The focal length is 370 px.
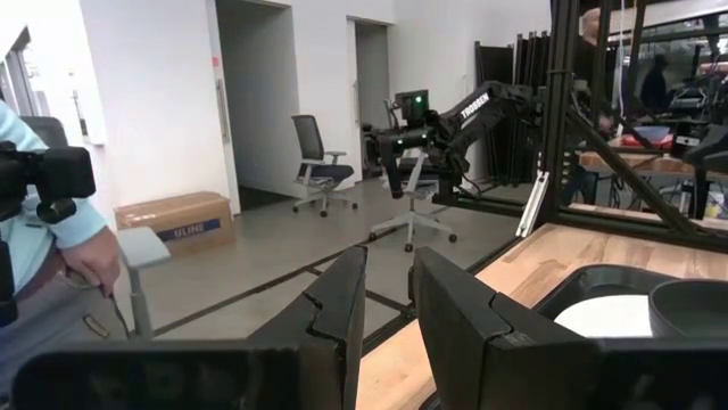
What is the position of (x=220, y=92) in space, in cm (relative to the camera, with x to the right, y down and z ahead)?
(-134.0, -104.0, 348.2)

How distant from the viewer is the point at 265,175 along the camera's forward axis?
14.550 feet

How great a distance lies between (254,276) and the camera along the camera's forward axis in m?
2.499

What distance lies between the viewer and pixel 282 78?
395.2 cm

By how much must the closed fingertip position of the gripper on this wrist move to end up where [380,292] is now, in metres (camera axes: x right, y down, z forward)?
(0.097, 0.509, 2.100)

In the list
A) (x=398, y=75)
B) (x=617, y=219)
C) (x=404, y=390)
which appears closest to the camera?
(x=404, y=390)

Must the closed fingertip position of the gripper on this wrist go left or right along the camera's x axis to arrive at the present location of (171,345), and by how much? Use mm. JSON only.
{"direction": "left", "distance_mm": 28}

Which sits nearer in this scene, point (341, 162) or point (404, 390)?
point (404, 390)

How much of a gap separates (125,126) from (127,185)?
47.1cm

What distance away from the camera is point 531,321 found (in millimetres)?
64

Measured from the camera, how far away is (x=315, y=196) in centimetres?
405.2

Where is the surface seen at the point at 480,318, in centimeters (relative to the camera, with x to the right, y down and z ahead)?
(2.1, 2.1, 6.6)

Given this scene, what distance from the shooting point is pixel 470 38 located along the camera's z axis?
4.162m

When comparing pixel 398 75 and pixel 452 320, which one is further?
pixel 398 75

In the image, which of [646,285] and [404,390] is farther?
[646,285]

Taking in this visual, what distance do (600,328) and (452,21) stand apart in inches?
176.83

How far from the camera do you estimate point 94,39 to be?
2.774 metres

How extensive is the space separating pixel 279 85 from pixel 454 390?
423.3cm

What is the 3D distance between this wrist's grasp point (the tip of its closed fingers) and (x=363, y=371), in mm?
341

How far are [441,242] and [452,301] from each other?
288.6 centimetres

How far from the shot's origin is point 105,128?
2884 millimetres

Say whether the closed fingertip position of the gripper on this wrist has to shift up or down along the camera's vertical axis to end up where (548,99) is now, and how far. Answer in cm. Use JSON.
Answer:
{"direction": "up", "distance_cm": 21.8}

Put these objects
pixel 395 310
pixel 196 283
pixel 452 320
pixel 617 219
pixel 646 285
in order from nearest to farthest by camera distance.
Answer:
pixel 452 320
pixel 646 285
pixel 617 219
pixel 395 310
pixel 196 283

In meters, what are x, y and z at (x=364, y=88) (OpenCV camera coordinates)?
(0.027, -1.413, 4.563)

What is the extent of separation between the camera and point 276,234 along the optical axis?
3272mm

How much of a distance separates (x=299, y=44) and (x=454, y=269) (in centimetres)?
418.0

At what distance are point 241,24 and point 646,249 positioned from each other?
4313 millimetres
